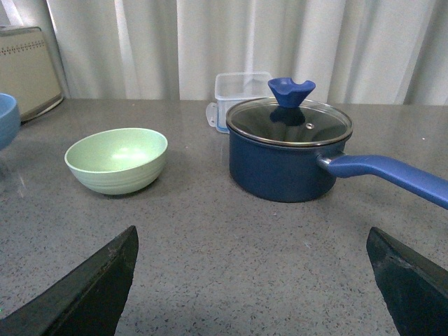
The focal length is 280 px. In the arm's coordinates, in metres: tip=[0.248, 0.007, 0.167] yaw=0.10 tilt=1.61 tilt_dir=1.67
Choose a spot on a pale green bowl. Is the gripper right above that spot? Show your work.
Pale green bowl: at (117, 159)
Spot straight below the gripper: below the image
Gap right in the image ≈ -0.177 m
Gap up in the image ≈ 0.311 m
Image right, in the arm's axes = (cos(yaw), sin(yaw)) = (cos(0.10), sin(0.10)) = (0.995, 0.100)
Image up, in the arm's axes = (-sin(yaw), cos(yaw)) = (-0.100, 0.995)
Move = gap right × image right + gap up × image up = -0.177 × (0.995, 0.100) + 0.311 × (-0.100, 0.995) = (-0.207, 0.292) m
New position = tip + move = (0.248, 0.007) + (-0.207, 0.292) = (0.041, 0.299) m
Distance to move = √((-0.207)² + 0.292²) = 0.358 m
Lined up (within 0.02 m)? 0.358 ≥ 0.02, so no
